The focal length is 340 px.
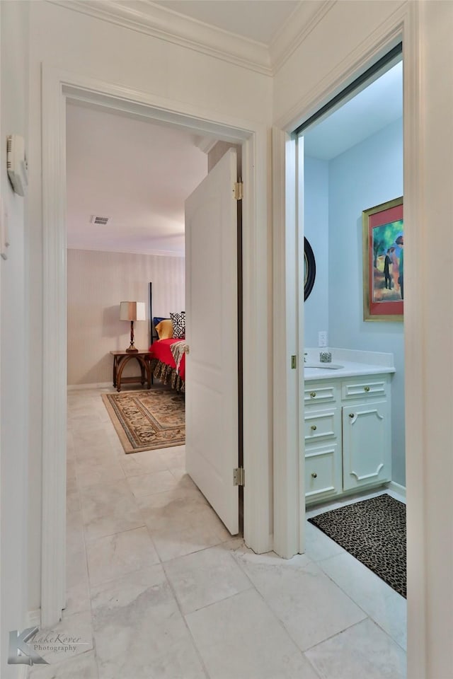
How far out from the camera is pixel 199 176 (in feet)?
10.3

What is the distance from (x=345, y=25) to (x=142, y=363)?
519cm

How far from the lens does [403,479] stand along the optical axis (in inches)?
90.9

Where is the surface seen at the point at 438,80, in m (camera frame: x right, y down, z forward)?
(0.58, -0.71, 0.94)

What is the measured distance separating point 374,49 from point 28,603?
2.33 meters

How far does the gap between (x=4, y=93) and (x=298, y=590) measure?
6.50 feet

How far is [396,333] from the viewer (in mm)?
2385

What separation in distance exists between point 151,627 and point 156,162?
302cm

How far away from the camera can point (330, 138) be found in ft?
8.48

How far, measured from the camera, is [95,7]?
1383 mm

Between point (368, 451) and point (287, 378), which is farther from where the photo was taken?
point (368, 451)

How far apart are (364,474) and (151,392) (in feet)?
12.5

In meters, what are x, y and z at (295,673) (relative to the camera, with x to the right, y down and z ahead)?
(0.22, 1.09, 1.11)

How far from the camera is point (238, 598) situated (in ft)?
4.66

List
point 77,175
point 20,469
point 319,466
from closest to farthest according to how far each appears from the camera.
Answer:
point 20,469
point 319,466
point 77,175

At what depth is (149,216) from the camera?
427 cm

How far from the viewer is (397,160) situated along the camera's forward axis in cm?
235

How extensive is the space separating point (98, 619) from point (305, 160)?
320 cm

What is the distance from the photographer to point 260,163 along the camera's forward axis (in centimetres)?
169

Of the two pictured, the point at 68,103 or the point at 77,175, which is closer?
the point at 68,103

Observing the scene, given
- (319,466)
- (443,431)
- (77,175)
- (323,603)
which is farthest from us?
(77,175)

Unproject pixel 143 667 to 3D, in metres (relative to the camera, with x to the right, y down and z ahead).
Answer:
(-0.28, 1.09, 1.14)

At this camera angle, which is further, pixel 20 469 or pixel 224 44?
pixel 224 44
